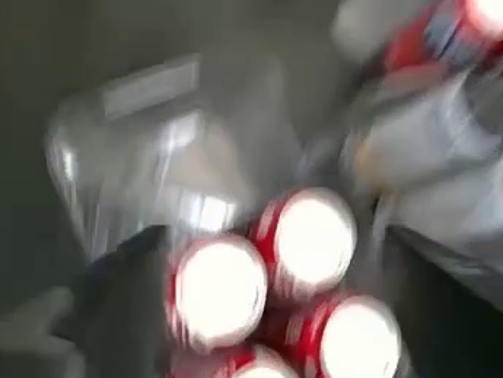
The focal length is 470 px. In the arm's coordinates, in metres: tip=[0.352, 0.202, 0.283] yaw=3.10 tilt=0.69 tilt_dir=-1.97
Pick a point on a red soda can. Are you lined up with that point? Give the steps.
Red soda can: at (449, 38)
Going straight down, the gripper lands at: (136, 285)
Error right in the image ≈ 0.235 m
Error up in the image ≈ 0.200 m
Image right, in the arm's axes = (cos(yaw), sin(yaw)) = (cos(3.10), sin(3.10)) = (-0.999, 0.042)
Image up, in the arm's axes = (-sin(yaw), cos(yaw)) = (-0.042, -0.999)
Move = error right · image right + error up · image up = 0.235 · (-0.999, 0.042) + 0.200 · (-0.042, -0.999) = (-0.243, -0.190) m
Goal = tip + move = (0.352, 0.202) + (-0.243, -0.190) = (0.109, 0.012) m
Distance to move = √((-0.243)² + (-0.190)²) = 0.308 m
Lined up (within 0.02 m)? 0.308 ≥ 0.02, so no
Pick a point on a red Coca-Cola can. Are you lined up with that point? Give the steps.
Red Coca-Cola can: at (303, 231)
Going straight down, the gripper lands at: (136, 285)
Error right in the image ≈ 0.091 m
Error up in the image ≈ 0.031 m
Image right, in the arm's axes = (cos(yaw), sin(yaw)) = (cos(3.10), sin(3.10)) = (-0.999, 0.042)
Image up, in the arm's axes = (-sin(yaw), cos(yaw)) = (-0.042, -0.999)
Move = error right · image right + error up · image up = 0.091 · (-0.999, 0.042) + 0.031 · (-0.042, -0.999) = (-0.092, -0.027) m
Goal = tip + move = (0.352, 0.202) + (-0.092, -0.027) = (0.260, 0.175) m
Distance to move = √((-0.092)² + (-0.027)²) = 0.096 m
Lined up (within 0.02 m)? 0.096 ≥ 0.02, so no
